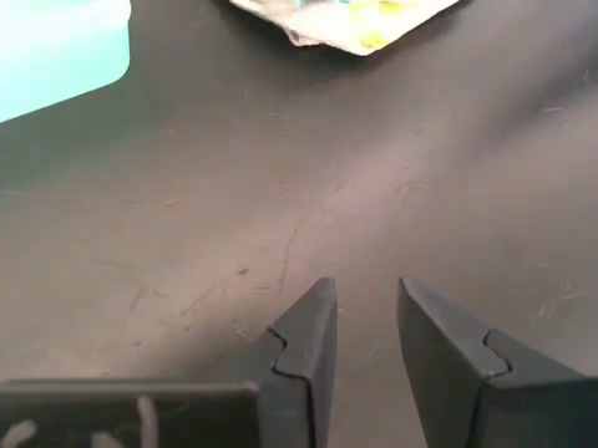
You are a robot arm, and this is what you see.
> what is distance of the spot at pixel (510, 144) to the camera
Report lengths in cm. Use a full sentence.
From the viewpoint of this photo, the spot at pixel (510, 144) is 30.1 cm away.
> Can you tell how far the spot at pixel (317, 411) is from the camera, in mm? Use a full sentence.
The camera is separated from the spot at pixel (317, 411) by 66 mm.
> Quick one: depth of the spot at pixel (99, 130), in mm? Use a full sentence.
Seen from the camera, the spot at pixel (99, 130) lies at a depth of 241 mm.
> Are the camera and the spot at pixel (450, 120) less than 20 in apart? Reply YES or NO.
YES
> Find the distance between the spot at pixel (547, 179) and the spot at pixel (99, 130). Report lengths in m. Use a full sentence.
As the crow flies, the spot at pixel (547, 179) to the spot at pixel (99, 130) is 0.315 m.
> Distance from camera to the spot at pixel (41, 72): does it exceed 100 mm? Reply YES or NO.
YES
